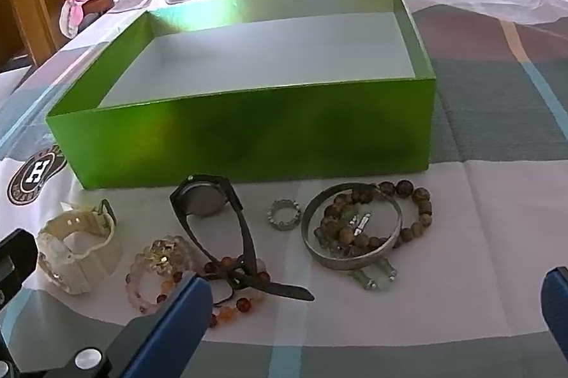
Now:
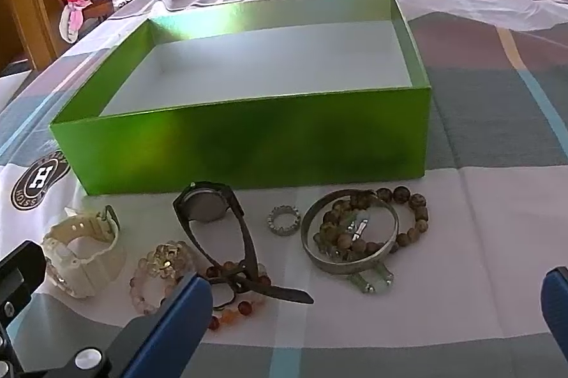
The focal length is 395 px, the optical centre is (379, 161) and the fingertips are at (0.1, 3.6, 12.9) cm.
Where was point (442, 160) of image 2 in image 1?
[447, 152]
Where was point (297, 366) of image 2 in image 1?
[298, 364]
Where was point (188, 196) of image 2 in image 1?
[185, 189]
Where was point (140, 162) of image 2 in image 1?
[137, 155]
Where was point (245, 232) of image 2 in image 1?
[243, 227]
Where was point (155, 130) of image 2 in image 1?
[153, 122]
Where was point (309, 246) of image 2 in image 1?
[310, 241]
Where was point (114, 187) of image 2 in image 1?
[111, 180]
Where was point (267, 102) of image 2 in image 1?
[269, 93]
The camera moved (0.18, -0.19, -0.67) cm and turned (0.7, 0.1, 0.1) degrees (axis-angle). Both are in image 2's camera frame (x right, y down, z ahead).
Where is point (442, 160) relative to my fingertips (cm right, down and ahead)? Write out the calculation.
In image 1: (447, 152)
Lens distortion: small
Without the rotation = (447, 152) rotated by (-0.7, -0.1, -0.1) degrees = (446, 157)
Disparity in x = 446 - 442 = 4 px, too small to triangulate
Estimated depth ≈ 29.3 cm
Right of the camera = (x - centre x) · depth / focal length = (442 - 379) · 29.3 / 395 = 4.7 cm
Down from the camera = (y - centre y) · depth / focal length = (160 - 161) · 29.3 / 395 = -0.1 cm
From the fingertips = (right, down, depth) - fingertips = (4.7, -0.1, 29.3) - (0.1, 3.6, 12.9) = (4.6, -3.7, 16.4) cm
Is that point where the fingertips would close? no
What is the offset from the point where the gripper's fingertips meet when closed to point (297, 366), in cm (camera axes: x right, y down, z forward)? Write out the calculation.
In image 1: (298, 364)
Lens distortion: too large to triangulate
Estimated depth ≈ 17.7 cm
Right of the camera ≈ -4.1 cm
Down from the camera ≈ 10.3 cm
From the fingertips = (right, down, depth) - fingertips = (-4.1, 10.3, 17.7) - (0.1, 3.6, 12.9) = (-4.2, 6.7, 4.8) cm
Is that point where the fingertips would close? no
